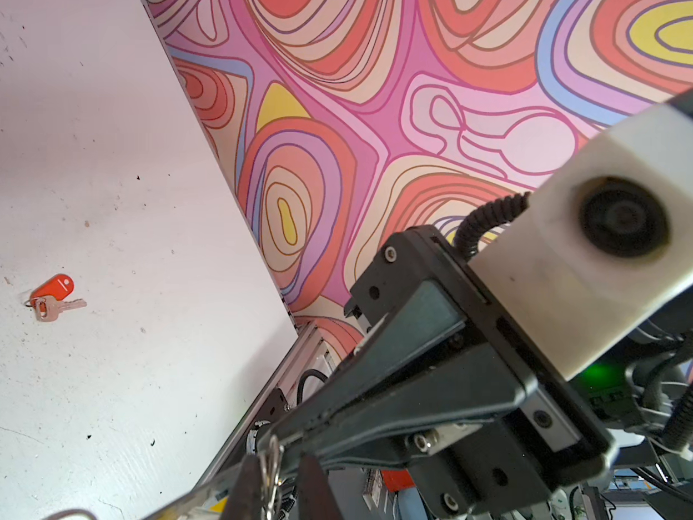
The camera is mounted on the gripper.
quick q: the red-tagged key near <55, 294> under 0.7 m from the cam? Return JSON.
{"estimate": true}
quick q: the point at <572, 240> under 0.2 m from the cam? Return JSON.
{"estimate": true}
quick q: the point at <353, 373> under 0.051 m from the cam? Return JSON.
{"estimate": false}
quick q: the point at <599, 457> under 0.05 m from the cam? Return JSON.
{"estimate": false}
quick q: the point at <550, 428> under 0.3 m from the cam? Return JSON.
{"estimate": true}
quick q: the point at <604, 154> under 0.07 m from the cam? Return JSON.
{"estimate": false}
